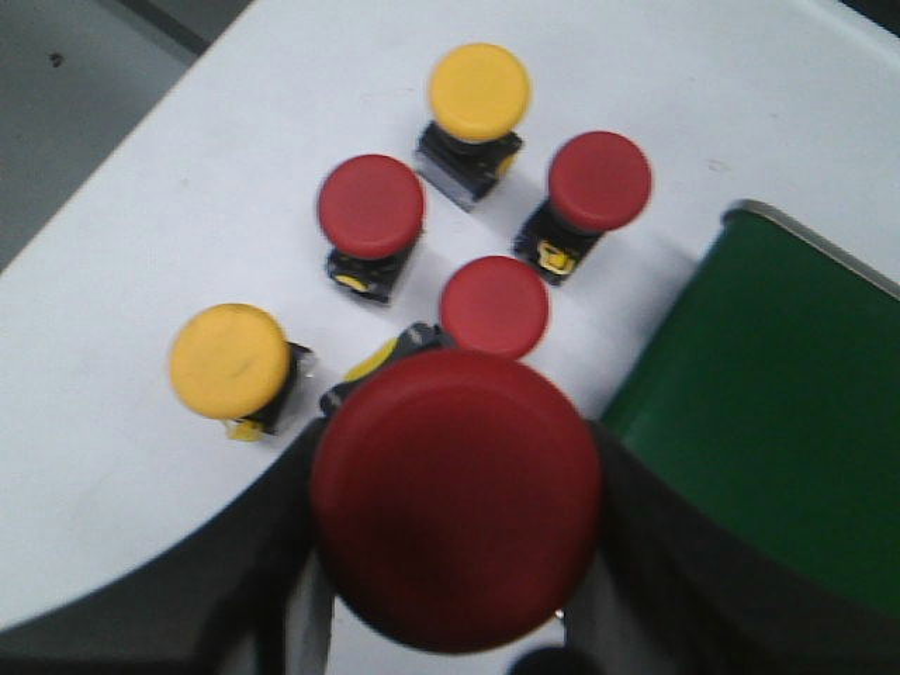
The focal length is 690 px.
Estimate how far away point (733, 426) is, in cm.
23.4
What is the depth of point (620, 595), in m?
0.089
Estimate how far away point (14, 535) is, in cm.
27.6
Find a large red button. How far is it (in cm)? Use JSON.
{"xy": [454, 492], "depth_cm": 9.3}
